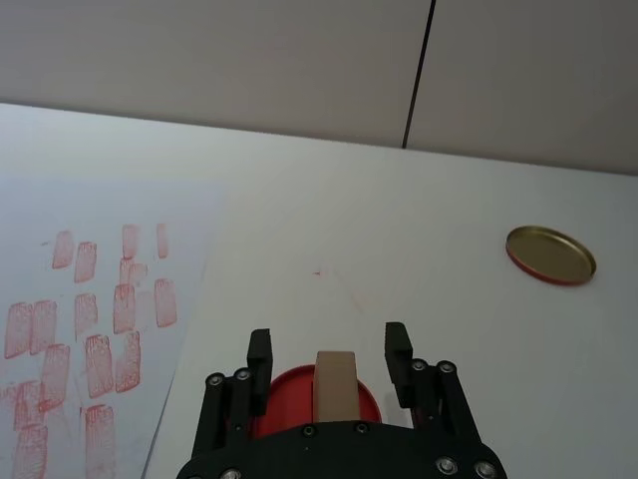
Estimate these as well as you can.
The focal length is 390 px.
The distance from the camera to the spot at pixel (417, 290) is 301 mm.
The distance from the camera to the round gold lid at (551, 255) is 340 mm.
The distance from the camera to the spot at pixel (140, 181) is 361 mm.
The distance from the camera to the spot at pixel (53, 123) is 426 mm.
